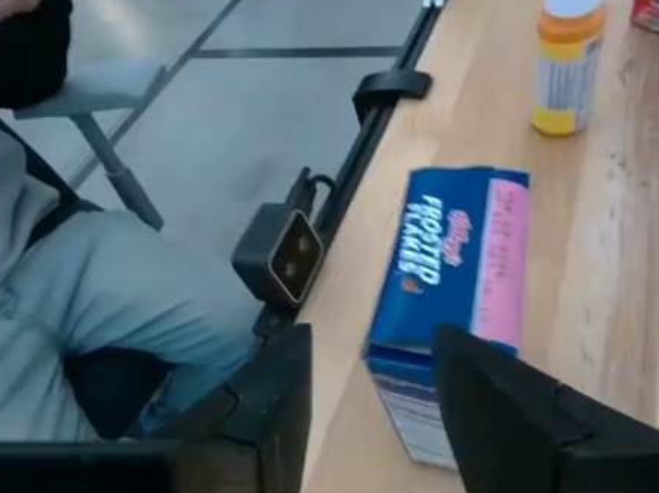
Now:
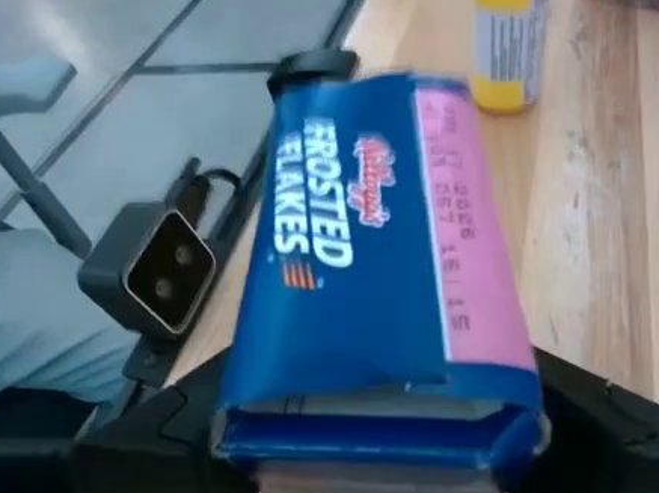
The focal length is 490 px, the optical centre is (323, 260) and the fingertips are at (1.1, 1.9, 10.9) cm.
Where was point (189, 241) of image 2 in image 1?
[307, 234]
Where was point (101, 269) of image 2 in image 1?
[252, 253]
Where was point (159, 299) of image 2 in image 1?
[287, 277]
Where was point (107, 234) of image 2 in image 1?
[252, 227]
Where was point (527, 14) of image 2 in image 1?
[580, 62]
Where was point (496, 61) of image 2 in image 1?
[553, 95]
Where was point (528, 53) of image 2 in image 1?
[580, 91]
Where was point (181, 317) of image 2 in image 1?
[300, 290]
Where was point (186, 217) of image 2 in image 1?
[305, 215]
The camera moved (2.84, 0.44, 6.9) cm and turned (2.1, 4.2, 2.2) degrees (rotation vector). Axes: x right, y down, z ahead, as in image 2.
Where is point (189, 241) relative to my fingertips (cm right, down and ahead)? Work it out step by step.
Same point in image 1: (307, 234)
Lens distortion: small
With the camera's turn undone = (307, 234) rotated by (-2.1, -4.2, -2.2) degrees = (270, 253)
Disparity in x = 270 - 189 = 81 px
Pixels from centre = 270 - 323 = -53 px
Depth = (focal length * move right - pixels from centre * move ahead) / disparity = (490 * 2.84 - (-53) * 6.9) / 81 = (1391.6 - (-365.7)) / 81 = 1757.3 / 81 = 21.7 cm
Right of the camera = (x - centre x) * depth / focal length = (189 - 323) * 21.7 / 490 = -5.9 cm
Down from the camera = (y - centre y) * depth / focal length = (241 - 260) * 21.7 / 490 = -0.8 cm
From the fingertips = (right, down, depth) - fingertips = (-5.9, -0.8, 21.7) - (1.1, 1.9, 10.9) = (-7.0, -2.7, 10.8) cm
Would the fingertips close on that exact spot? no
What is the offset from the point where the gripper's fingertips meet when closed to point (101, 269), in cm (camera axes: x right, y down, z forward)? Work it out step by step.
Same point in image 1: (252, 253)
Lens distortion: small
With the camera's turn undone = (252, 253) rotated by (-2.1, -4.2, -2.2) degrees = (215, 274)
Disparity in x = 215 - 101 = 114 px
Pixels from centre = 215 - 323 = -108 px
Depth = (focal length * move right - pixels from centre * move ahead) / disparity = (490 * 2.84 - (-108) * 6.9) / 114 = (1391.6 - (-745.2)) / 114 = 2136.8 / 114 = 18.7 cm
Right of the camera = (x - centre x) * depth / focal length = (101 - 323) * 18.7 / 490 = -8.5 cm
Down from the camera = (y - centre y) * depth / focal length = (269 - 260) * 18.7 / 490 = 0.3 cm
From the fingertips = (right, down, depth) - fingertips = (-8.5, 0.3, 18.7) - (1.1, 1.9, 10.9) = (-9.6, -1.6, 7.8) cm
Would the fingertips close on that exact spot? no
